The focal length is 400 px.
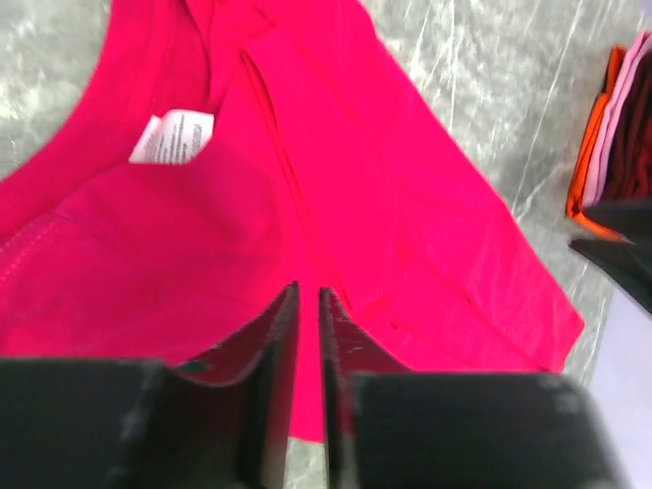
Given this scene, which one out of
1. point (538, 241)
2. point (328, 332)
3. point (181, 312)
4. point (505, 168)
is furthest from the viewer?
point (538, 241)

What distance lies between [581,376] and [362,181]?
611 millimetres

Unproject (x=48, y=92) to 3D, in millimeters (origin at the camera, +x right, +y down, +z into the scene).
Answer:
(-113, -64, 162)

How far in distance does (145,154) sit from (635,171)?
19.53 inches

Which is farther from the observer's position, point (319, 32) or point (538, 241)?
point (538, 241)

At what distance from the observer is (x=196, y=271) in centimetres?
19.8

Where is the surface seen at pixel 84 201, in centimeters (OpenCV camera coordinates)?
(-10.1, -1.9, 16.6)

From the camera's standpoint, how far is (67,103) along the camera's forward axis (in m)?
0.166

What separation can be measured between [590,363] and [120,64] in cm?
78.1

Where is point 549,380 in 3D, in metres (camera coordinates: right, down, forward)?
(0.019, 0.011, 0.033)

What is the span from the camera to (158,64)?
18.0cm

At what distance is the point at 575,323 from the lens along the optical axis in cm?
56.2

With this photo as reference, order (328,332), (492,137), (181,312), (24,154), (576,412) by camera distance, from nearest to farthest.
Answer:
(576,412), (328,332), (24,154), (181,312), (492,137)

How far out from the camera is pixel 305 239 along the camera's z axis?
242 mm

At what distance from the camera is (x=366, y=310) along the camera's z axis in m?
0.288

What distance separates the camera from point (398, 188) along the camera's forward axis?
0.955ft

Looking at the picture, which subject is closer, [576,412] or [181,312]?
[576,412]

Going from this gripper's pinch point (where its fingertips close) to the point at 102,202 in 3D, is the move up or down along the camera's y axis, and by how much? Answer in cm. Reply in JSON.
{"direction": "up", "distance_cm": 3.7}

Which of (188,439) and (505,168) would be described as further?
(505,168)

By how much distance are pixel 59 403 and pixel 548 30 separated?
18.93 inches

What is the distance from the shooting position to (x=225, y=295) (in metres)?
0.209

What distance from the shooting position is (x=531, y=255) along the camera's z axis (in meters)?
0.441

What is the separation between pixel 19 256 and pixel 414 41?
0.875 feet

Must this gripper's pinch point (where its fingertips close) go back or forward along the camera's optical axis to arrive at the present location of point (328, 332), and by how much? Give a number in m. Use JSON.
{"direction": "back", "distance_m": 0.052}

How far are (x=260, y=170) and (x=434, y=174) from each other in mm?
158

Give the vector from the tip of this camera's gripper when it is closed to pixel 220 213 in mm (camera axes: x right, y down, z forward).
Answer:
(-46, -35, 50)

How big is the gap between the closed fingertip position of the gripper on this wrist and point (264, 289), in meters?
0.080
